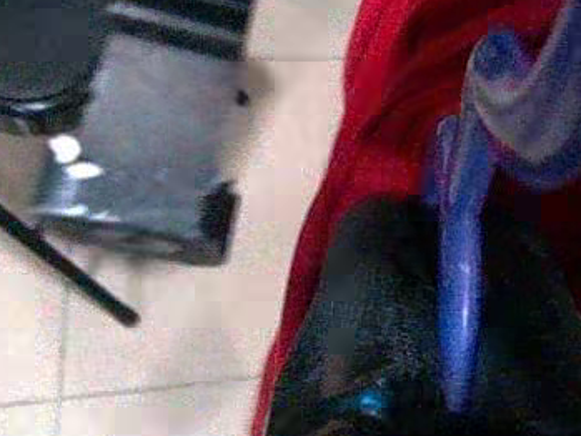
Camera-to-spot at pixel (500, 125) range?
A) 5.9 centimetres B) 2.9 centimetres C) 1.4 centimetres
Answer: A) 5.9 centimetres
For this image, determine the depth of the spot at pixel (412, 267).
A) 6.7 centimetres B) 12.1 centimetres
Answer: A) 6.7 centimetres
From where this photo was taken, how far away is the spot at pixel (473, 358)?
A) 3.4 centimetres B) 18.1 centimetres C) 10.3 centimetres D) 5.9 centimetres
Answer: D) 5.9 centimetres
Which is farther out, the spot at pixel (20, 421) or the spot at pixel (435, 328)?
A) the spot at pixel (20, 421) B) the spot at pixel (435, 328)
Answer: A) the spot at pixel (20, 421)
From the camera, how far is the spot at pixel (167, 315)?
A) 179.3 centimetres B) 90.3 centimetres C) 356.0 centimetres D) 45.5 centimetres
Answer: B) 90.3 centimetres
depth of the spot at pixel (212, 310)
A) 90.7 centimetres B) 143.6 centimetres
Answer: A) 90.7 centimetres
